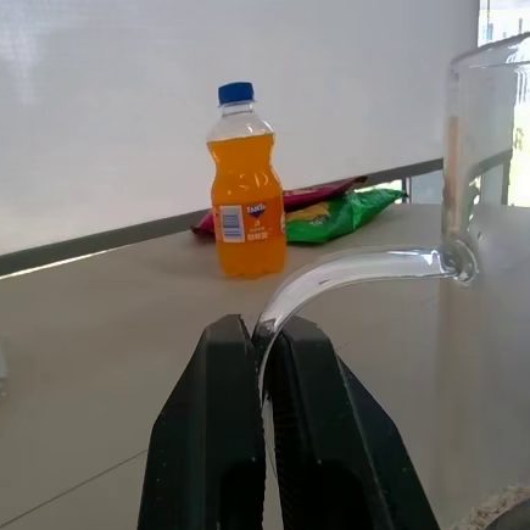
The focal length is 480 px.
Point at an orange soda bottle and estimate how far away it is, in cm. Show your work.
Location: (244, 182)
Endpoints: (239, 83), (253, 278)
Apparent size = sqrt((253 - 239)**2 + (278 - 83)**2) = 196 px
Physical size ~ 16.6 cm
Depth = focal length * physical size / apparent size = 480 * 16.6 / 196 = 40.7 cm
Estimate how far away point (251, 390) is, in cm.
6.9
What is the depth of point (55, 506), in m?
0.186
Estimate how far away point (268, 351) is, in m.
0.083
